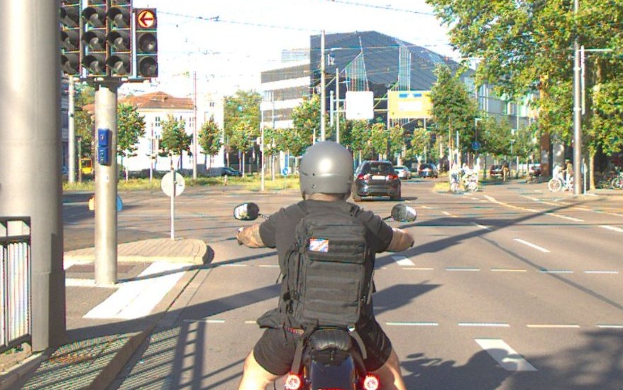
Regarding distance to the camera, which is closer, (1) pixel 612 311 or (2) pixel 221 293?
(1) pixel 612 311

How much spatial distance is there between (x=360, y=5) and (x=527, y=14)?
33564 mm

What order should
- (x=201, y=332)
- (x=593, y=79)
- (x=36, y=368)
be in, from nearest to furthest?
(x=36, y=368) → (x=201, y=332) → (x=593, y=79)

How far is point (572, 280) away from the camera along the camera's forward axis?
15.6m

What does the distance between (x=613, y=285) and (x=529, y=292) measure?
65.3 inches

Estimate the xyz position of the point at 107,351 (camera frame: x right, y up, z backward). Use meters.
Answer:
(-1.53, -1.11, -8.60)

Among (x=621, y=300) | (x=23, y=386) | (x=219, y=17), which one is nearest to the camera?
(x=23, y=386)

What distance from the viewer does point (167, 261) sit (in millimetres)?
17116

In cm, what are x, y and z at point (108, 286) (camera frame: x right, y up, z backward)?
(-243, -104, -1372)

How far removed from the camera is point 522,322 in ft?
37.0

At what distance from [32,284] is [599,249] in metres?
14.5

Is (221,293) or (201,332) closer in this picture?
(201,332)

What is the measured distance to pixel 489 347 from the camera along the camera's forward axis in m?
9.77

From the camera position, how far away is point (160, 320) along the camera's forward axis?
1095cm

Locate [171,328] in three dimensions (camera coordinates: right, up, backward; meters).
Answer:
(-1.29, -1.16, -10.54)

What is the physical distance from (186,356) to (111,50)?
5581 millimetres

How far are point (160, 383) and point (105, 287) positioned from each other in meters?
5.75

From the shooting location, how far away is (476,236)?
23.8 m

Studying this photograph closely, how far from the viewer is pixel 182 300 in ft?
41.1

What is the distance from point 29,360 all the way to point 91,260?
8882 millimetres

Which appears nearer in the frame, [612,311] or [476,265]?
[612,311]

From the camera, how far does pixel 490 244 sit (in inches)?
867

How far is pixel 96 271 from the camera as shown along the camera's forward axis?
15.6 metres
